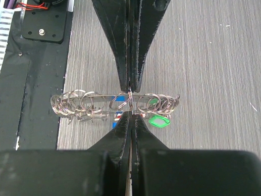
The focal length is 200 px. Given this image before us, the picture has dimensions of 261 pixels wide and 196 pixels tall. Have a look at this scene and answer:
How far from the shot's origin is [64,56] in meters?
0.35

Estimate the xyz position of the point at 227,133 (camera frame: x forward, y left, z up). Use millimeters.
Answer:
(371, -184, -67)

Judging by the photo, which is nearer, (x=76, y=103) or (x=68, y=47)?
(x=76, y=103)

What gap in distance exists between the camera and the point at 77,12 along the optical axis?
37.8 cm

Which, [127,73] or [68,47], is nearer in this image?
[127,73]

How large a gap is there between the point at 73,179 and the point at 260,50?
1.681 feet

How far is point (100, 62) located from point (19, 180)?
0.34 m

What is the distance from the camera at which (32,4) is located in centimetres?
35.5

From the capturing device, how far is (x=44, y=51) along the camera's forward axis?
349 mm

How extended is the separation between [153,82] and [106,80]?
0.09 meters

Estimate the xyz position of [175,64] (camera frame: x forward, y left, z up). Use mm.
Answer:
(385, -89, 66)

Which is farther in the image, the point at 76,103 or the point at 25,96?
the point at 25,96

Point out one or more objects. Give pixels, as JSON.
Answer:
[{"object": "green key", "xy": [158, 121]}, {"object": "keyring", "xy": [88, 101]}]

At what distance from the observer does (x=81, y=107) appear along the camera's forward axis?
0.20 metres

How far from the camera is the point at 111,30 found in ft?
0.37

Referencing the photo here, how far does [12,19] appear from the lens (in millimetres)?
349

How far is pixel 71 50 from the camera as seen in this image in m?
0.36

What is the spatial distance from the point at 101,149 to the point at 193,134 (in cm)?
31.0
